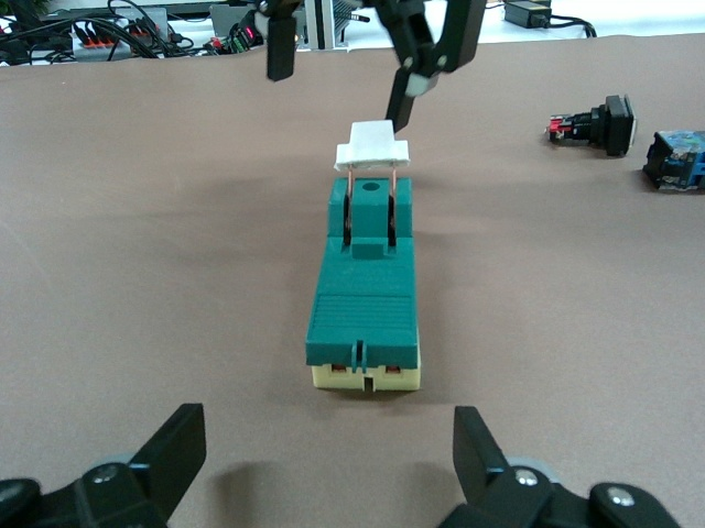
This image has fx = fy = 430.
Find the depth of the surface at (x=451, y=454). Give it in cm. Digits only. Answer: 15.6
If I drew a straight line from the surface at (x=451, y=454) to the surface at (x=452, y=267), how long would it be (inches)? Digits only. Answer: 4.4
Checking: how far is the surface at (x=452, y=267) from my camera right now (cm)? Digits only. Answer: 24.1
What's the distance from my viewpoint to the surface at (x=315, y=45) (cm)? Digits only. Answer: 66.0
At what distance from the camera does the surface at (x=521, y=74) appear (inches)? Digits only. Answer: 20.8
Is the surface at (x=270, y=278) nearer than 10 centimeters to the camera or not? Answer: No
